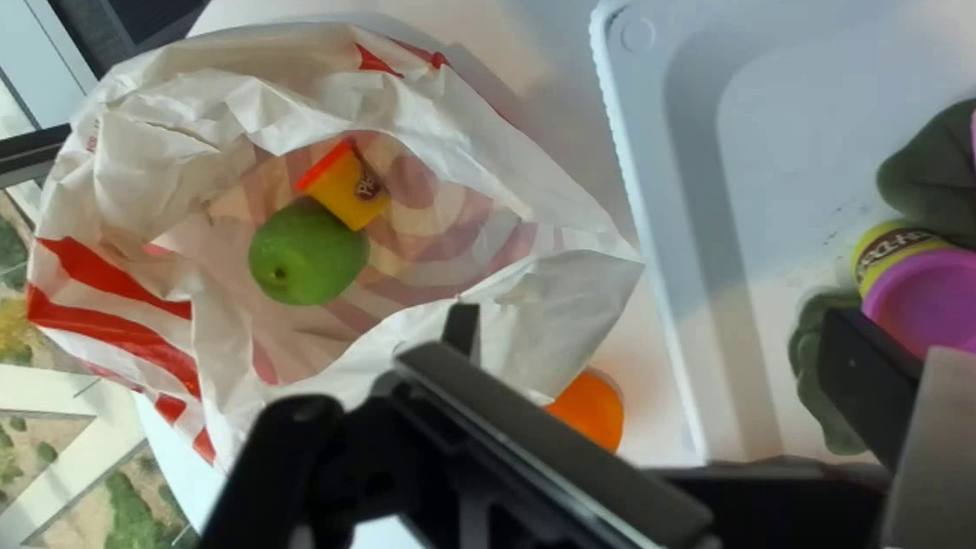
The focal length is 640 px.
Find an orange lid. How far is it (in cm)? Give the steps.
Position in the image: (325, 167)
Edges: (296, 187), (352, 142)
Size in pixels = √((352 - 296)² + (187 - 142)²) = 72 px
Actual size ≈ 5.3 cm
Depth = focal length × actual size / size in pixels = 640 × 5.3 / 72 = 47.1 cm
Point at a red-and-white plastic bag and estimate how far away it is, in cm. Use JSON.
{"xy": [135, 174], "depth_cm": 39.3}
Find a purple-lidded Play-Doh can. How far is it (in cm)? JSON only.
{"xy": [942, 305], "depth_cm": 24.0}
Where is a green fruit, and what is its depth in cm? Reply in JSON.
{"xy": [309, 257], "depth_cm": 47.3}
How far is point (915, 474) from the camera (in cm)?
8.6
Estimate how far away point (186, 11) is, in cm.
130.8
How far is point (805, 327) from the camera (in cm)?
30.8
